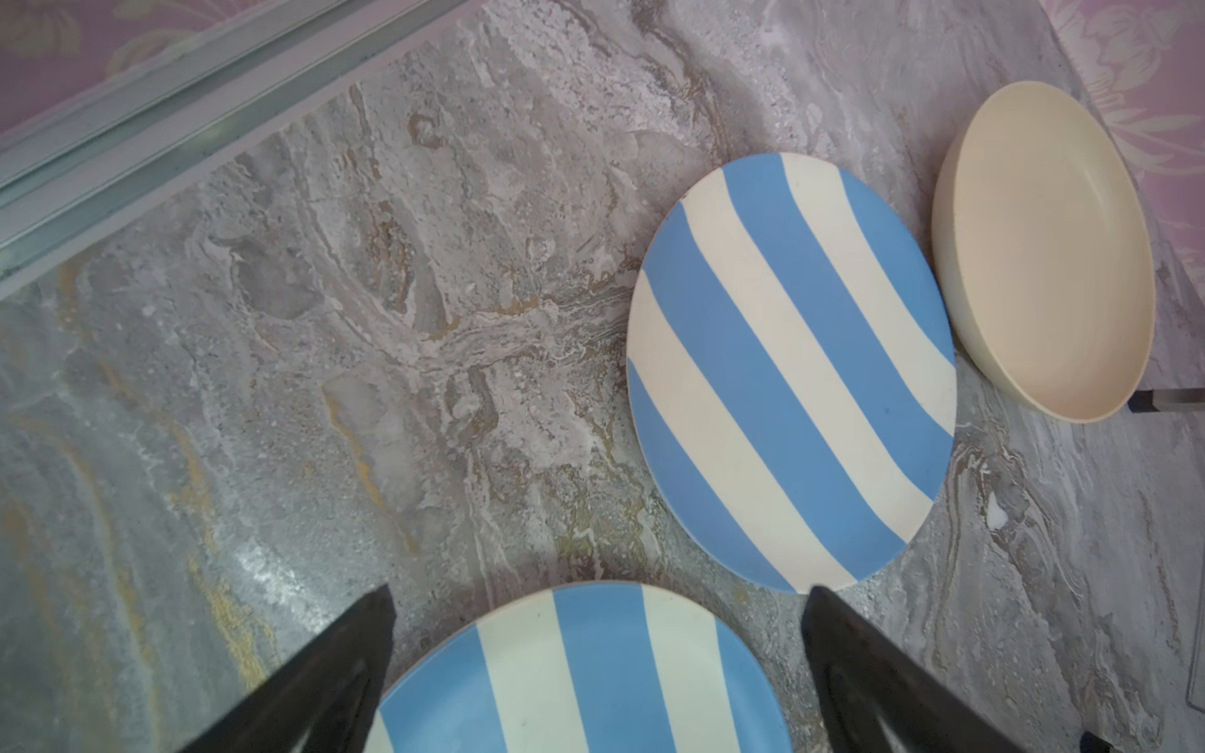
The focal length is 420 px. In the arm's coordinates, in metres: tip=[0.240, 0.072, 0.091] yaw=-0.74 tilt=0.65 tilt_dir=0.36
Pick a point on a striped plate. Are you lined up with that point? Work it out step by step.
Striped plate: at (792, 349)
Going straight down, the gripper lands at: (527, 524)
Error right in the image ≈ 0.133 m
Error up in the image ≈ 0.071 m
Image right, in the arm's axes = (cos(yaw), sin(yaw)) = (cos(-0.74), sin(-0.74)) = (0.738, -0.674)
Image up, in the arm's axes = (-sin(yaw), cos(yaw)) = (0.674, 0.738)
Move = error right * image right + error up * image up = 0.133 * (0.738, -0.674) + 0.071 * (0.674, 0.738) = (0.146, -0.037) m
Target = tip + move = (0.240, 0.072) + (0.146, -0.037) = (0.386, 0.035) m
Distance to move = sqrt(0.146^2 + (-0.037)^2) = 0.151 m
Lined up (within 0.02 m)? 0.151 >= 0.02, so no
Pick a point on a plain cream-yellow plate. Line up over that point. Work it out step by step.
Plain cream-yellow plate: at (1039, 226)
Going straight down, the gripper lands at: (527, 524)
Error right in the image ≈ 0.350 m
Error up in the image ≈ 0.161 m
Image right, in the arm's axes = (cos(yaw), sin(yaw)) = (cos(-0.74), sin(-0.74)) = (0.738, -0.674)
Image up, in the arm's axes = (-sin(yaw), cos(yaw)) = (0.674, 0.738)
Move = error right * image right + error up * image up = 0.350 * (0.738, -0.674) + 0.161 * (0.674, 0.738) = (0.367, -0.117) m
Target = tip + move = (0.240, 0.072) + (0.367, -0.117) = (0.607, -0.045) m
Distance to move = sqrt(0.367^2 + (-0.117)^2) = 0.385 m
Lined up before moving (within 0.02 m)? 0.385 >= 0.02, so no
